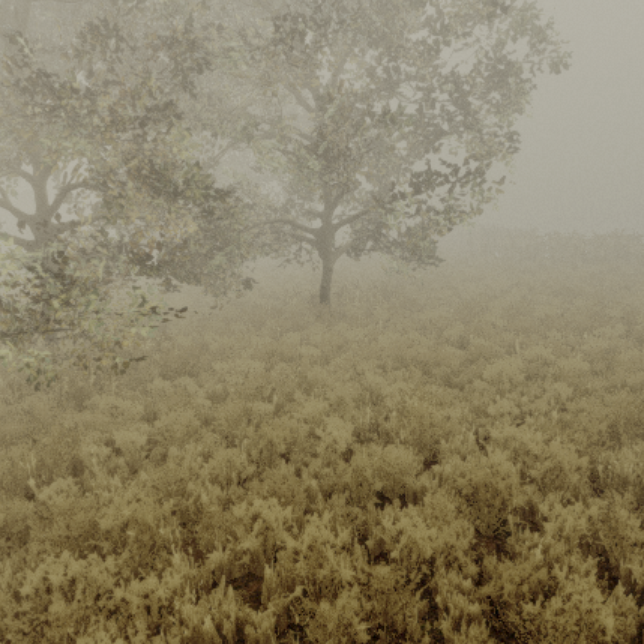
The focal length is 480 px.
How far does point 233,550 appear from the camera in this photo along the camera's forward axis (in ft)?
14.9

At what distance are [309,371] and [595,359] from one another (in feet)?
18.7

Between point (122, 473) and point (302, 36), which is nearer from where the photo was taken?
point (122, 473)

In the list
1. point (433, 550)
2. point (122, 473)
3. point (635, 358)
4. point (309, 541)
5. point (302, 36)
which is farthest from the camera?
point (635, 358)

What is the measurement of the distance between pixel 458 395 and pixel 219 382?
438cm

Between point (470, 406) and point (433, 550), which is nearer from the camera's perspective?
point (433, 550)

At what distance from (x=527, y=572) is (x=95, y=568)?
3440 mm

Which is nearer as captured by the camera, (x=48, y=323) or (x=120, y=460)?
(x=120, y=460)

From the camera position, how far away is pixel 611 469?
6.02m

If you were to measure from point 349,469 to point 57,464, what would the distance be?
3.65m

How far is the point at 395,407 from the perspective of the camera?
7583 millimetres

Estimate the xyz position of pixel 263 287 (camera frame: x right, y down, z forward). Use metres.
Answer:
(-2.41, -1.43, 19.20)

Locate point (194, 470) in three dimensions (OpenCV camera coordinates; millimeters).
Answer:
(-1648, 1884, 6172)

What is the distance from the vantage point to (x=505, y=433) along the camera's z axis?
630 centimetres

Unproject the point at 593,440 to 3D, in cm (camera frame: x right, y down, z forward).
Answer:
(337, 146, 637)

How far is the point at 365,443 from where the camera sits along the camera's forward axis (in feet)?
21.5

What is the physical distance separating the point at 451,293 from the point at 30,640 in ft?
49.7

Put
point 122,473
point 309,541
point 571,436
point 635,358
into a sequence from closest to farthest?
point 309,541 → point 122,473 → point 571,436 → point 635,358

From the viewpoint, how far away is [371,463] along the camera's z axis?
5.95 meters

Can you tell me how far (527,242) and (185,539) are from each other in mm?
26991

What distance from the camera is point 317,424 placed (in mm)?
7194

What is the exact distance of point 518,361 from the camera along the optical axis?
914cm

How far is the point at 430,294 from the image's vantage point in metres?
17.3
